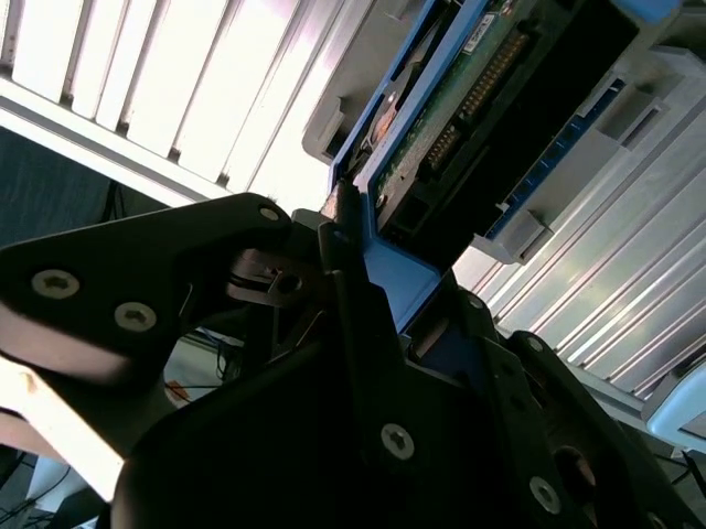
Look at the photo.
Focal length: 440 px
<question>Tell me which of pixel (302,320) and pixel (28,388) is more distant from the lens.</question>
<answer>pixel (302,320)</answer>
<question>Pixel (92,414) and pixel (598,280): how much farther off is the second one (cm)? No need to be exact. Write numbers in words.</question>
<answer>thirty-three centimetres</answer>
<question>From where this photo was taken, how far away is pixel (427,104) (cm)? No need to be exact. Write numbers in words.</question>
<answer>fourteen centimetres</answer>
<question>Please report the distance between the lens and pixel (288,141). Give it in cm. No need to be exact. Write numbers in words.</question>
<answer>thirty-two centimetres</answer>
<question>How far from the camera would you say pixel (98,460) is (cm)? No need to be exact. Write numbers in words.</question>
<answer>six centimetres</answer>
